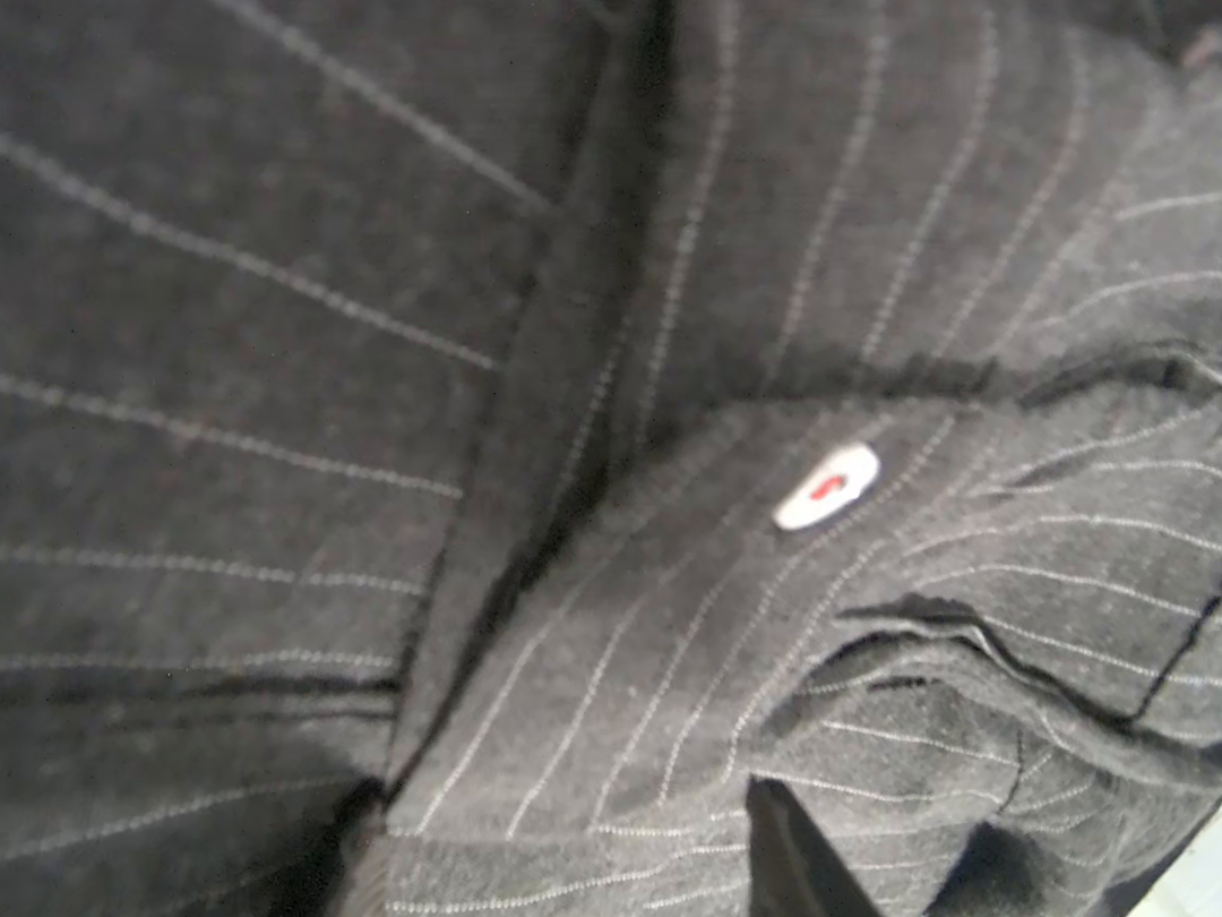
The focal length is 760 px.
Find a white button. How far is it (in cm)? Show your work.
Position in the image: (843, 474)
Edges: (790, 530), (871, 449)
Apparent size = sqrt((871 - 790)^2 + (530 - 449)^2) = 115 px
Physical size: about 1.2 cm
Distance = focal length * physical size / apparent size = 760 * 1.2 / 115 = 7.9 cm
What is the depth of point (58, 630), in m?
0.058
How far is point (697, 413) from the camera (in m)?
0.072
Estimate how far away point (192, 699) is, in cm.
6.9
